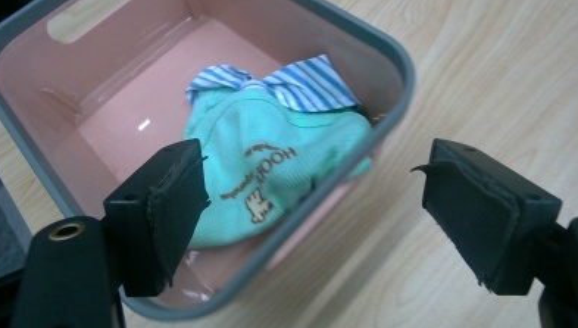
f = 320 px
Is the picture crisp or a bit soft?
The picture is a bit soft and slightly blurry.
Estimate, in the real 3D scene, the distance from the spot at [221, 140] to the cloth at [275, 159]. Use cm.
5.3
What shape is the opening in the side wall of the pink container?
An elongated oval slot
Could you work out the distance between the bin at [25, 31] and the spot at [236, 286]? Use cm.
26.7
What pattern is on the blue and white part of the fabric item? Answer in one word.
Stripes
